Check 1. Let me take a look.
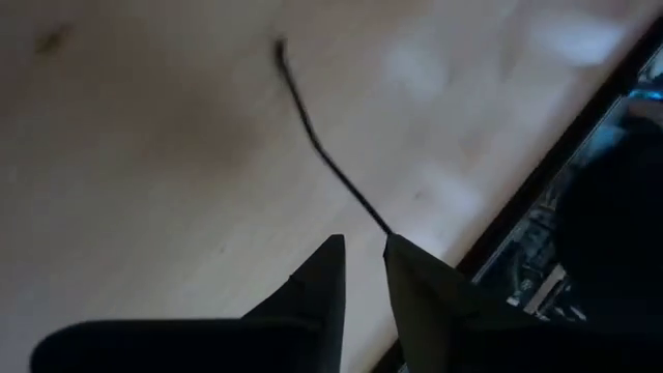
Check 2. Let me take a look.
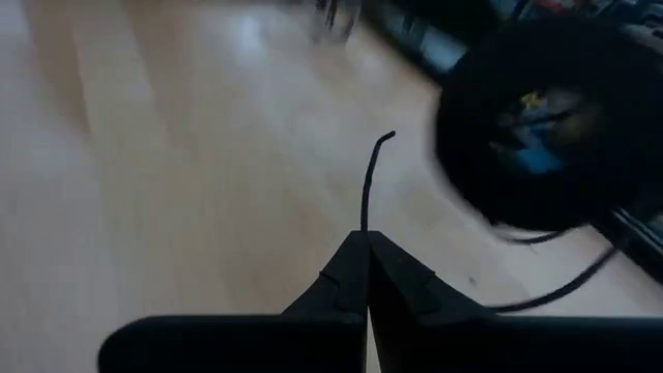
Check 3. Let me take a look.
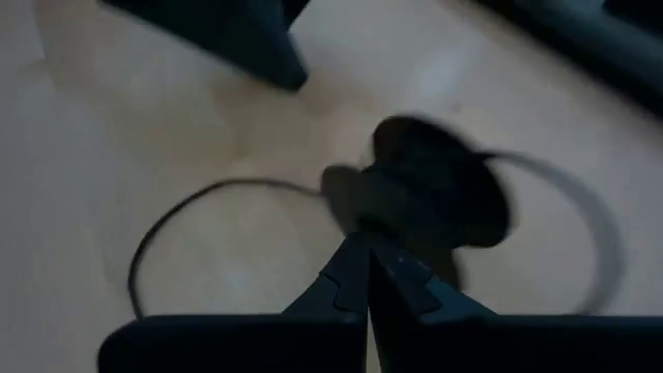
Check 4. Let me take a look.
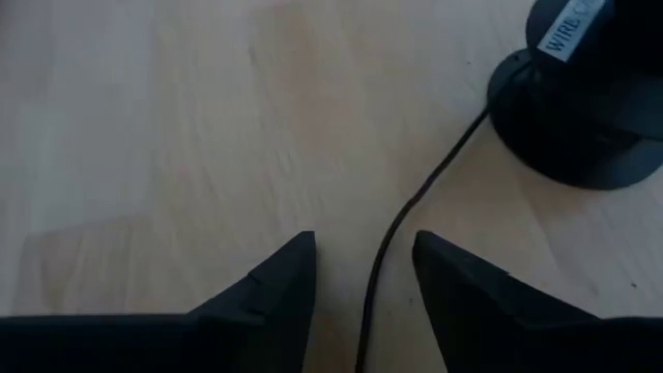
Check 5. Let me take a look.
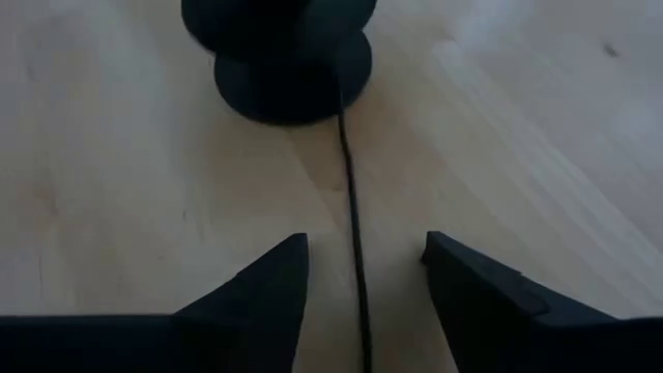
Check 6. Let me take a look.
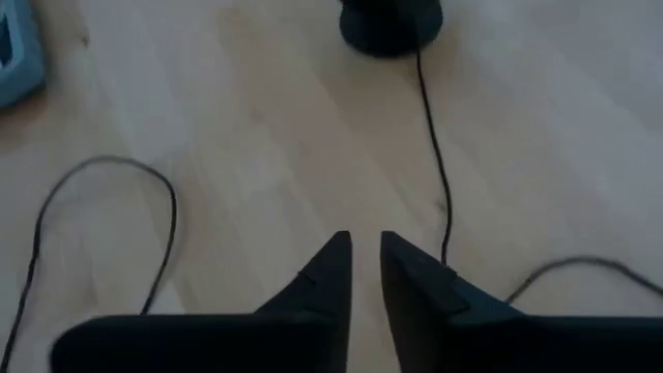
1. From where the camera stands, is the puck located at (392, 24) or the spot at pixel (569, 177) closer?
Comparing the puck located at (392, 24) and the spot at pixel (569, 177), the smaller distance from the camera belongs to the spot at pixel (569, 177).
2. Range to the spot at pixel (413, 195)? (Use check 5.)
The spot at pixel (413, 195) sits 11.4 cm from the camera.
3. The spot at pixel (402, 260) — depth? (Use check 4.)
The spot at pixel (402, 260) is at a depth of 10.2 cm.
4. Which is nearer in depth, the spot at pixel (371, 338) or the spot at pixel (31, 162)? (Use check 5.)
Looking at the spot at pixel (371, 338) and the spot at pixel (31, 162), the camera sits closer to the spot at pixel (371, 338).
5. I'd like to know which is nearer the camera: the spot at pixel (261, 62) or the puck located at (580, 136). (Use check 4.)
Comparing how far the spot at pixel (261, 62) and the puck located at (580, 136) are from the camera, the nearer is the puck located at (580, 136).
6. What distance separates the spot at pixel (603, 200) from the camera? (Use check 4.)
The z-distance from the camera to the spot at pixel (603, 200) is 10.9 cm.
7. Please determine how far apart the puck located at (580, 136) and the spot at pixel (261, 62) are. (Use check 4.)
The distance of the puck located at (580, 136) from the spot at pixel (261, 62) is about 11.4 cm.
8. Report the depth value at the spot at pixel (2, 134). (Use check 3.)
The distance between the lens and the spot at pixel (2, 134) is 21.0 cm.
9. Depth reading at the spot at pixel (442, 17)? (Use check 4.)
Relative to the camera, the spot at pixel (442, 17) sits at a depth of 14.0 cm.
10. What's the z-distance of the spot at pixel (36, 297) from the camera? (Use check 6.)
The spot at pixel (36, 297) has a depth from the camera of 18.8 cm.
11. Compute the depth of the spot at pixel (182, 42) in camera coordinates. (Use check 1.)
The spot at pixel (182, 42) has a depth from the camera of 8.1 cm.
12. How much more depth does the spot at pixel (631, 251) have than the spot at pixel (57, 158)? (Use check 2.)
How much farther the spot at pixel (631, 251) is than the spot at pixel (57, 158) from the camera: 9.5 cm.
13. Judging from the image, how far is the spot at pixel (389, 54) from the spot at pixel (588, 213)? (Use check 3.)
distance from the spot at pixel (389, 54) to the spot at pixel (588, 213) is roughly 15.7 cm
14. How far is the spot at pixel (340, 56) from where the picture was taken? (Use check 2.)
The scene depth at the spot at pixel (340, 56) is 37.8 cm.
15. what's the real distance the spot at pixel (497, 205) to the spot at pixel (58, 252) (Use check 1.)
In the real scene, the spot at pixel (497, 205) and the spot at pixel (58, 252) are separated by 32.4 cm, point to point.
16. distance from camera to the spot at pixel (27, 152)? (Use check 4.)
The range from the camera to the spot at pixel (27, 152) is 11.7 cm.
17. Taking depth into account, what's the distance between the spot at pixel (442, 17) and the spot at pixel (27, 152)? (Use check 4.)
The distance separating the spot at pixel (442, 17) and the spot at pixel (27, 152) is roughly 16.6 cm.
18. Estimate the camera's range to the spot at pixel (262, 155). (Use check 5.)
The spot at pixel (262, 155) is at a depth of 12.3 cm.
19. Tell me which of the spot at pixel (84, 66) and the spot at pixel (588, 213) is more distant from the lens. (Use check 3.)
Checking the spot at pixel (84, 66) against the spot at pixel (588, 213), the farther from the camera turns out to be the spot at pixel (84, 66).
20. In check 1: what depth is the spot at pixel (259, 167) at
The z-distance from the camera to the spot at pixel (259, 167) is 11.4 cm.
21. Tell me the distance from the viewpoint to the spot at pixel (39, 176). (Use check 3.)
As far as I can tell, the spot at pixel (39, 176) is 19.2 cm from the camera.
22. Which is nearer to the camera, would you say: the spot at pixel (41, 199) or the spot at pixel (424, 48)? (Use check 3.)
The nearer to the camera, of the spot at pixel (41, 199) and the spot at pixel (424, 48), is the spot at pixel (41, 199).
